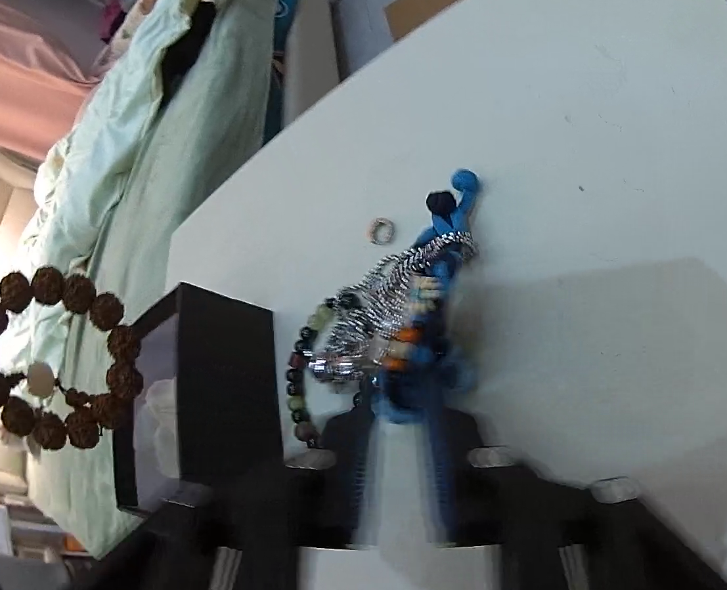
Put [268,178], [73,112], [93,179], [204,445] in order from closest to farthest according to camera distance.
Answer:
[204,445], [268,178], [93,179], [73,112]

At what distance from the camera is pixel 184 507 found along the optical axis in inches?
2.64

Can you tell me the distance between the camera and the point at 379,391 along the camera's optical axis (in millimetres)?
124

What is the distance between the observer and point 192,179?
16.95 inches

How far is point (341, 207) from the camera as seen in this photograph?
0.207m

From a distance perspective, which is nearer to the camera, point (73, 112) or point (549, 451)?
point (549, 451)

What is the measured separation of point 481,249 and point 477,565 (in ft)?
0.384

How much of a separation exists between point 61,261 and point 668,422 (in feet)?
3.294

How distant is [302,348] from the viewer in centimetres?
19.5

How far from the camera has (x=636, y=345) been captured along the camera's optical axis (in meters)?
0.101

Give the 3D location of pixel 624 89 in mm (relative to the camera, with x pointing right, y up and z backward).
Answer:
(99, 79, -117)

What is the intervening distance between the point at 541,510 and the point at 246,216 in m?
0.257

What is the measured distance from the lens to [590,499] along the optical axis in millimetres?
64

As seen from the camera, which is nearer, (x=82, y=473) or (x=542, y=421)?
(x=542, y=421)

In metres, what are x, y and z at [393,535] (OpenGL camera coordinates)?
(0.010, -0.095, -0.139)

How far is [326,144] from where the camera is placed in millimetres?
232

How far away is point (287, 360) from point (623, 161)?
0.178 meters

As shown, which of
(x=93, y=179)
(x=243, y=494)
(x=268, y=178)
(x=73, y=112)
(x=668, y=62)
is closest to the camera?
(x=243, y=494)

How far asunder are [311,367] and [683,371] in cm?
15.3

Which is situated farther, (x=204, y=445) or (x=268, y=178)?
(x=268, y=178)

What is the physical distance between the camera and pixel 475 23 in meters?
0.178

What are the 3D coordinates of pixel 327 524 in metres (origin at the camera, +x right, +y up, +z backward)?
(-0.008, -0.045, -0.071)

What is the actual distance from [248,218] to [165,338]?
99 mm
